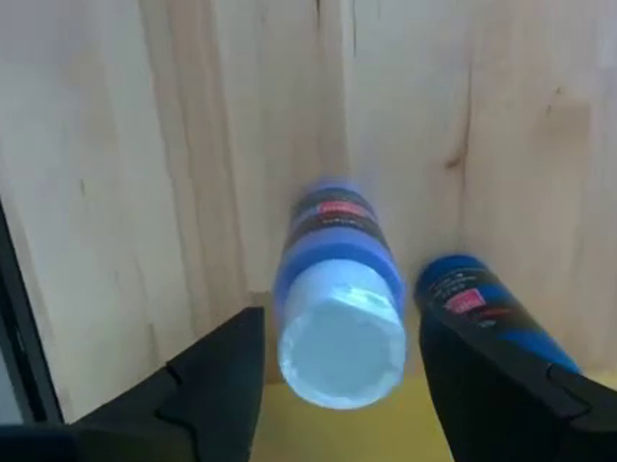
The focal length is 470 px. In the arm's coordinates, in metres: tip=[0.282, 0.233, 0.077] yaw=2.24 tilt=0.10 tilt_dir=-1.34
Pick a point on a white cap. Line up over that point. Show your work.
White cap: at (342, 338)
Spot straight below the gripper: (353, 328)
Offset right in the image ≈ -0.003 m
Offset up in the image ≈ 0.006 m, after correcting for the viewing angle (in raw pixels, the point is below the landing spot)
Image right, in the arm's axes = (cos(yaw), sin(yaw)) = (cos(2.24), sin(2.24)) = (-0.620, 0.784)
Image up, in the arm's axes = (-sin(yaw), cos(yaw)) = (-0.784, -0.620)
Move = offset right · image right + offset up · image up = -0.003 · (-0.620, 0.784) + 0.006 · (-0.784, -0.620) = (-0.003, -0.006) m
Target = tip + move = (0.282, 0.233) + (-0.003, -0.006) = (0.279, 0.227) m
Length of the move = √((-0.003)² + (-0.006)²) = 0.007 m
Already lined up (within 0.02 m)? 0.007 < 0.02, so yes
